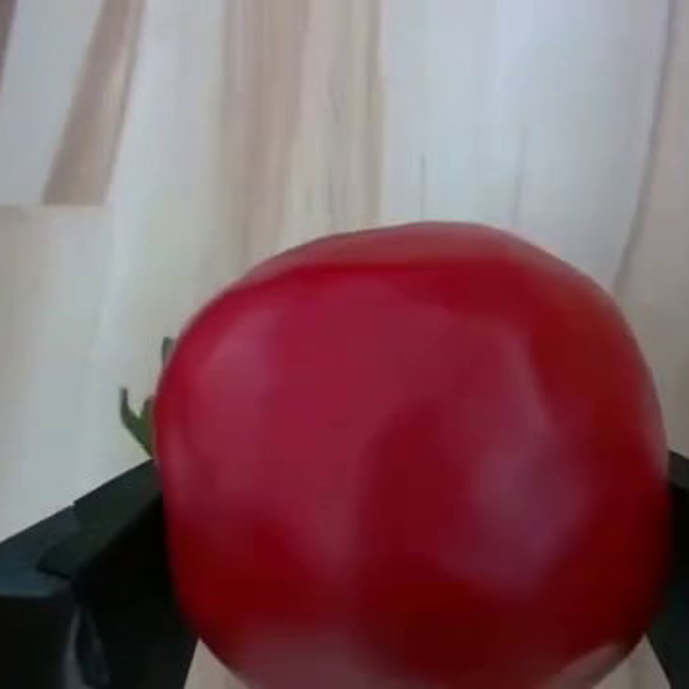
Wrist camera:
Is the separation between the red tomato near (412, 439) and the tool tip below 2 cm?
no

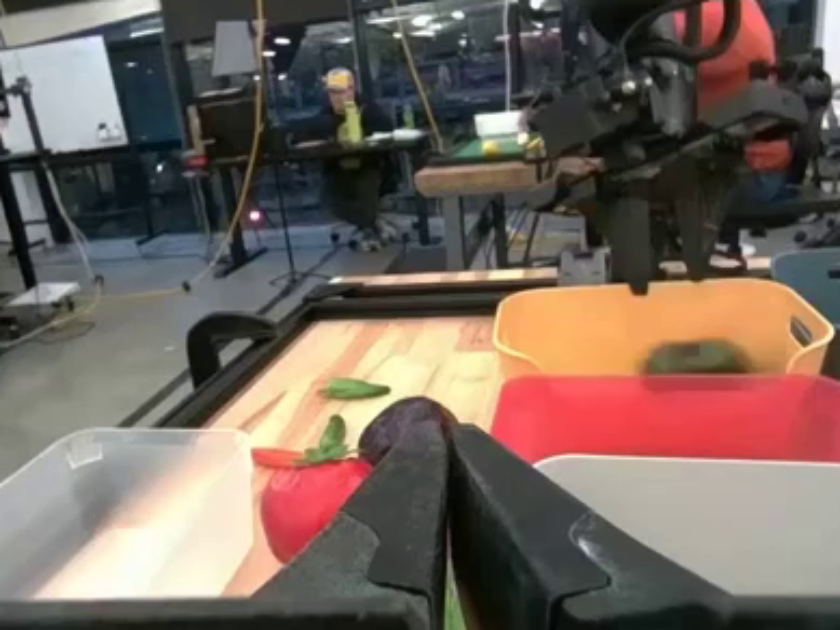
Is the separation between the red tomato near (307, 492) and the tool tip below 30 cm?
yes

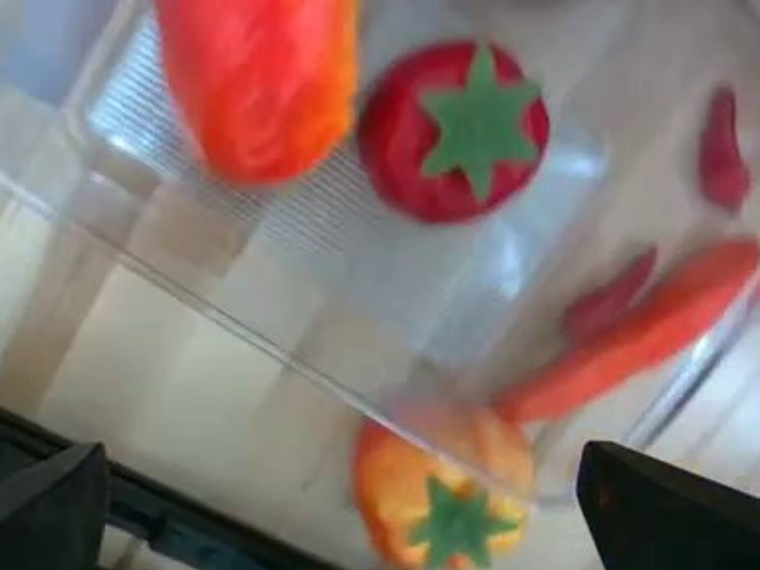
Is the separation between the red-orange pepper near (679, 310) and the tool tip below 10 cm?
no

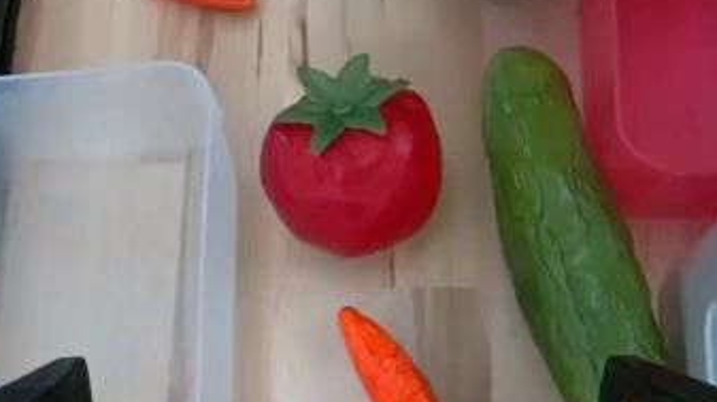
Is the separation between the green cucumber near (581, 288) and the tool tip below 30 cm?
yes

